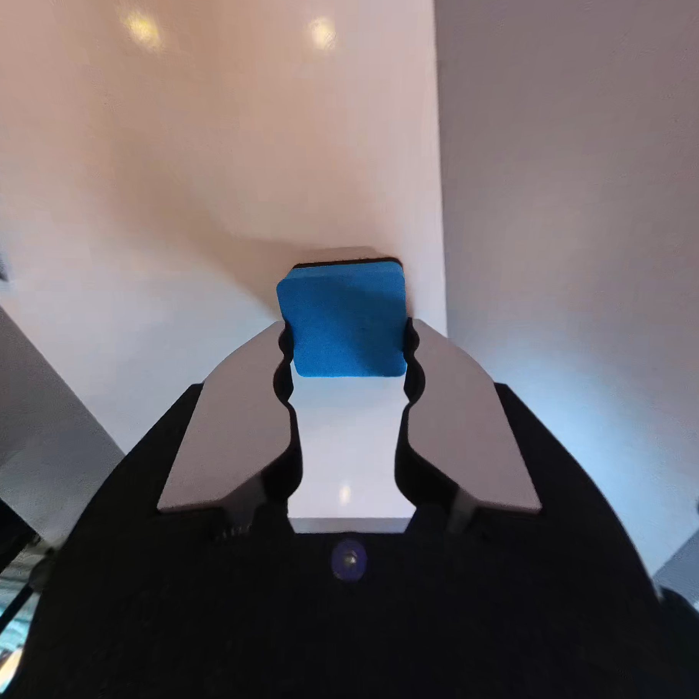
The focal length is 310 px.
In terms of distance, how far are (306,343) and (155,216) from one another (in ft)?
0.278

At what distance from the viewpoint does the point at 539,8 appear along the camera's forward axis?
0.088 metres

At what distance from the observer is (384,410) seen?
0.179 metres

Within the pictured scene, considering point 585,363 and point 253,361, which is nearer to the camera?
point 253,361

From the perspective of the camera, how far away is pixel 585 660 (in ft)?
0.133

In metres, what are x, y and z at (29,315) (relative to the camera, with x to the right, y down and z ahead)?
(-0.175, -0.019, 0.168)

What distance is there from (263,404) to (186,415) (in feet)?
0.065

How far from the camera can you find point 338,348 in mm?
133

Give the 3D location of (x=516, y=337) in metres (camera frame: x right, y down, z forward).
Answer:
(0.079, -0.006, 0.146)

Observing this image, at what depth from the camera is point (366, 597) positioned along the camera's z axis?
1.82 inches

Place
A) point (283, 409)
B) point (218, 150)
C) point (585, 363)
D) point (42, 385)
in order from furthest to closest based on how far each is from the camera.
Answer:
point (42, 385), point (585, 363), point (218, 150), point (283, 409)

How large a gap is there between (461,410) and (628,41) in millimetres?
120

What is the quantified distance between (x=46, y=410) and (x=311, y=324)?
0.215 meters

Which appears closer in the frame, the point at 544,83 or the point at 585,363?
the point at 544,83

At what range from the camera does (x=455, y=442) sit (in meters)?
0.074

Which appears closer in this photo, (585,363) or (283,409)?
(283,409)

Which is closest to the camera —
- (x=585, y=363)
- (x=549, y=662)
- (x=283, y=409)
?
(x=549, y=662)

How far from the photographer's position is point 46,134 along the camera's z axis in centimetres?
11.9

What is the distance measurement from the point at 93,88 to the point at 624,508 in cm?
35.0

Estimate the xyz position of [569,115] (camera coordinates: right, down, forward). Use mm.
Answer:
(72, -77, 100)

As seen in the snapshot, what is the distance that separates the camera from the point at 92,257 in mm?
145

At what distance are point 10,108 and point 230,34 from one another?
0.092 m

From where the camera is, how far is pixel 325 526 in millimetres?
254
